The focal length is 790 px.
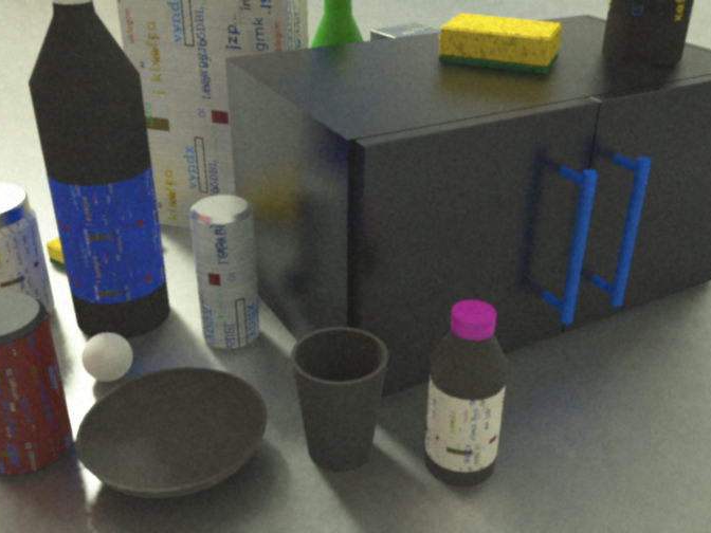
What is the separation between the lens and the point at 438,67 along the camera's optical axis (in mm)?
716

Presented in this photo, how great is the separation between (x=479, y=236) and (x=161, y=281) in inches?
12.07

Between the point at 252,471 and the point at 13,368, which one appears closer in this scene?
the point at 13,368

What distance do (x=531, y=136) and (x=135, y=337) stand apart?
402 mm

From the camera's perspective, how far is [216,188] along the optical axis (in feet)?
2.952

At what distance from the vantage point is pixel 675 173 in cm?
72.3

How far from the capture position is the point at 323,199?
2.001 ft

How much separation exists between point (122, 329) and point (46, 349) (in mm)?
174

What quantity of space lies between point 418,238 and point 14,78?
1.127 metres

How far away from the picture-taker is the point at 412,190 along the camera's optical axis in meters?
0.579

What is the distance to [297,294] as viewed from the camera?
707mm

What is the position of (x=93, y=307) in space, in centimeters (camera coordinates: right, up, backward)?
(-23.7, -3.7, -72.3)

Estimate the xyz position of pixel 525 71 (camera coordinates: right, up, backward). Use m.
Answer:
(0.152, 0.175, -0.704)

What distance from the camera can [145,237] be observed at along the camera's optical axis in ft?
2.329

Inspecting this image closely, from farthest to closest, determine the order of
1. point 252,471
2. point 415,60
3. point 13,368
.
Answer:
point 415,60, point 252,471, point 13,368

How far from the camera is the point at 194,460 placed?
1.955 ft

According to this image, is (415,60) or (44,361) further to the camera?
(415,60)

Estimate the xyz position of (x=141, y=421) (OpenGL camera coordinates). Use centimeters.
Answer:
(-16.8, -12.2, -62.8)

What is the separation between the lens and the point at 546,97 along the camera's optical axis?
0.640 meters

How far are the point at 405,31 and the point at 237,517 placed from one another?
0.592 m

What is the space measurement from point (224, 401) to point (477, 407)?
0.212m

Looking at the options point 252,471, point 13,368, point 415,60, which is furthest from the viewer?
point 415,60
